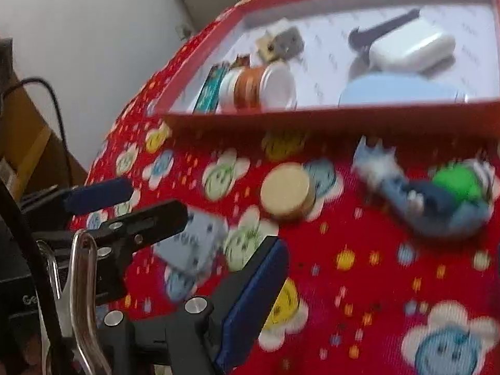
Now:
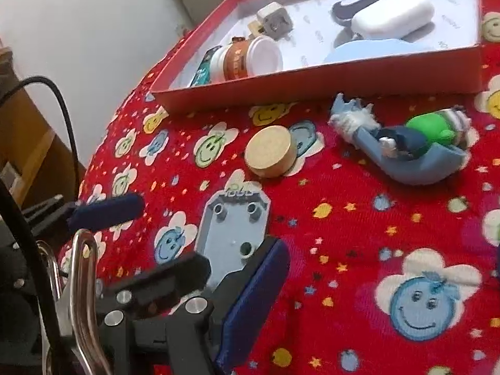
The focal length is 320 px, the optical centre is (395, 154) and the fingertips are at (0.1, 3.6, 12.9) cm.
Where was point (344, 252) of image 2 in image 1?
[369, 304]
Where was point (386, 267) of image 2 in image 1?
[411, 320]
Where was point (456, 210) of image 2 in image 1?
[480, 265]
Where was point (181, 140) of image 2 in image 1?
[188, 164]
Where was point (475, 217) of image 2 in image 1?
[498, 273]
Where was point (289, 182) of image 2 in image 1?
[308, 227]
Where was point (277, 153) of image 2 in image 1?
[296, 197]
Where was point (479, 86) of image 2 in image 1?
out of view
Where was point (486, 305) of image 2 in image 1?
out of view
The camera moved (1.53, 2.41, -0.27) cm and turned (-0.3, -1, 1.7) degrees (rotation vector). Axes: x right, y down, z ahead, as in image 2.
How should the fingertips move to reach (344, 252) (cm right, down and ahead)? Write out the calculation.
Same point in image 1: (369, 304)
Lens distortion: too large to triangulate
Depth by eye ≈ 13.7 cm
Right of the camera ≈ -2.2 cm
Down from the camera ≈ 4.4 cm
From the fingertips = (right, down, depth) - fingertips = (-2.2, 4.4, 13.7) - (0.1, 3.6, 12.9) = (-2.3, 0.8, 0.8) cm
If I closed now, would that point be between the fingertips? maybe
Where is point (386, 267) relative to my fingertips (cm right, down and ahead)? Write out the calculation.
Same point in image 1: (411, 320)
Lens distortion: too large to triangulate
Depth by eye ≈ 12.9 cm
Right of the camera ≈ -0.4 cm
Down from the camera ≈ 4.8 cm
From the fingertips = (right, down, depth) - fingertips = (-0.4, 4.8, 12.9) - (0.1, 3.6, 12.9) = (-0.5, 1.2, 0.0) cm
If I closed now, would that point be between the fingertips? maybe
